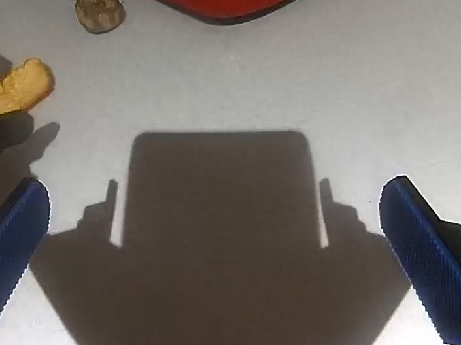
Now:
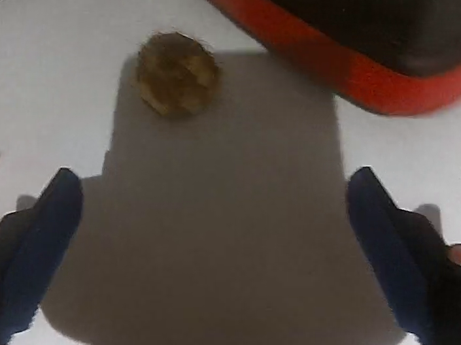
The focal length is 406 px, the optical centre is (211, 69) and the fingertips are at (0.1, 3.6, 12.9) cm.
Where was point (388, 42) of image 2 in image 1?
out of view
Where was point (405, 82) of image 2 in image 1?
out of view
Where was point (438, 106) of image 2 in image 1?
[242, 7]
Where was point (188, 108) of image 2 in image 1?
[103, 23]
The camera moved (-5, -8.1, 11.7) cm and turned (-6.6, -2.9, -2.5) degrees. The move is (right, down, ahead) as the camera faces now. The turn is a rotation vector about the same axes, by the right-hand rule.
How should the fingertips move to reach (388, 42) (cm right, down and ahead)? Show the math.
Same point in image 1: out of view, so can't triangulate
Depth by eye ≈ 12.2 cm
Right of the camera ≈ 5.7 cm
Down from the camera ≈ -0.9 cm
From the fingertips = (right, down, depth) - fingertips = (5.7, -0.9, 12.2) - (0.1, 3.6, 12.9) = (5.6, -4.5, -0.7) cm
Would the fingertips close on that exact spot? no
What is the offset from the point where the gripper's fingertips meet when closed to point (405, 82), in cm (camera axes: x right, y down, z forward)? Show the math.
Same point in image 1: out of view, so can't triangulate
Depth by eye ≈ 12.9 cm
Right of the camera ≈ 6.7 cm
Down from the camera ≈ 0.4 cm
From the fingertips = (right, down, depth) - fingertips = (6.7, 0.4, 12.9) - (0.1, 3.6, 12.9) = (6.6, -3.2, 0.0) cm
Would the fingertips close on that exact spot? no
